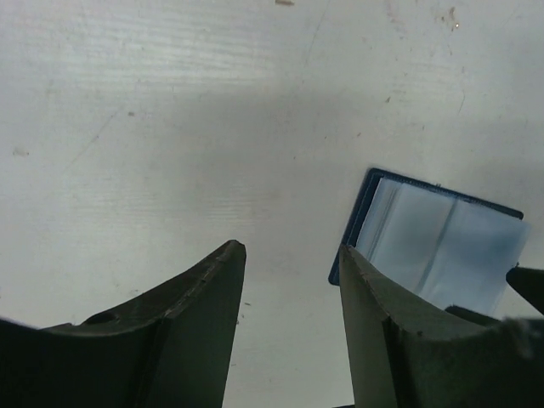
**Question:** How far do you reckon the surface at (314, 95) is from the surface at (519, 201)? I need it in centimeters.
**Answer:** 21.8 cm

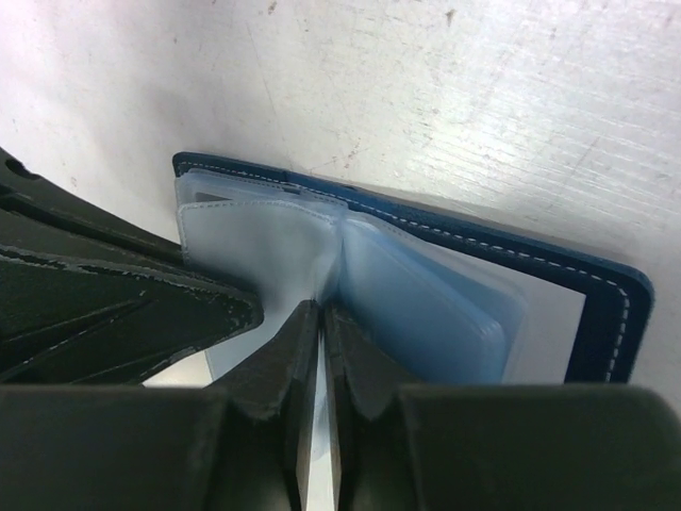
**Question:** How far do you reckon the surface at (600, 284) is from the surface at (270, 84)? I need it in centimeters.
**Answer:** 10.3 cm

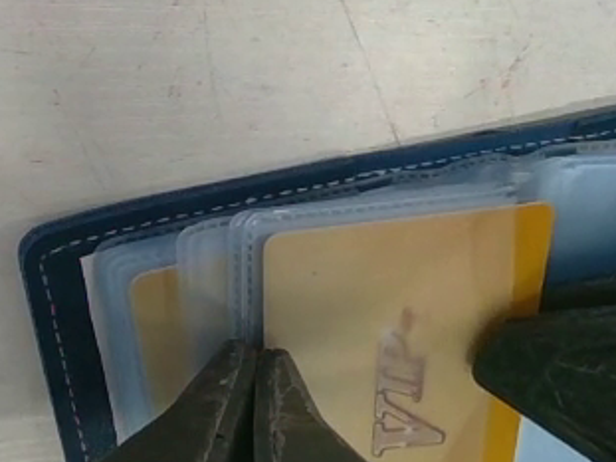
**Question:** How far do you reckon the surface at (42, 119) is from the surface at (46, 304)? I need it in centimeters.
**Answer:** 3.2 cm

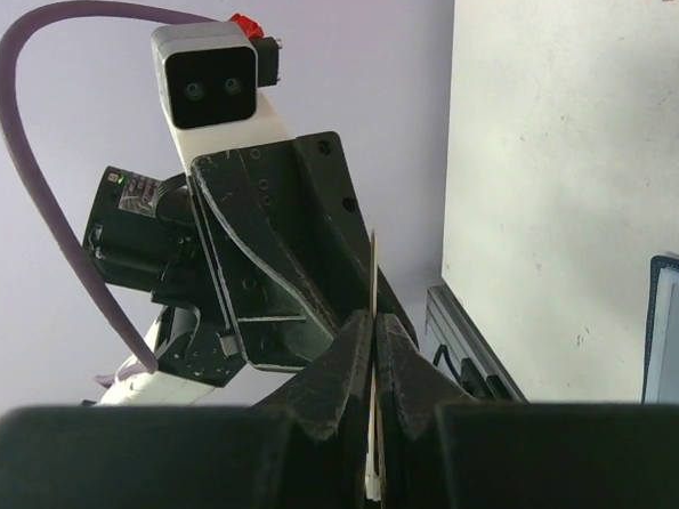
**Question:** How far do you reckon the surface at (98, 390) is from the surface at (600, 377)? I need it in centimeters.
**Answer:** 73.2 cm

